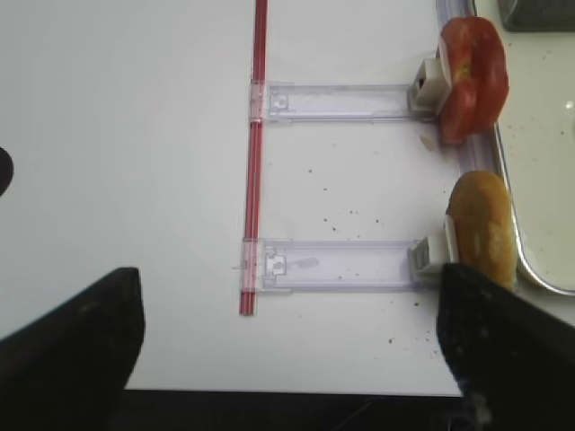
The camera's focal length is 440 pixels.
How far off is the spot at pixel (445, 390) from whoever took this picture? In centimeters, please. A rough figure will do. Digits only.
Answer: 29
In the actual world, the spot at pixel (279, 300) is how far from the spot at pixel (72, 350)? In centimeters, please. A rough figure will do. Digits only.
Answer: 24
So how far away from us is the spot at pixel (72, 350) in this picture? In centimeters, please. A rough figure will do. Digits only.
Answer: 8
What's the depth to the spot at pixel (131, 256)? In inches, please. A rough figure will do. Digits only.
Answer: 13
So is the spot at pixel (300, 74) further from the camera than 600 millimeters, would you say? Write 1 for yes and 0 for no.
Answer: 0
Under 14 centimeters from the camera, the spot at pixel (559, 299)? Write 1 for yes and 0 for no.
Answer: 0
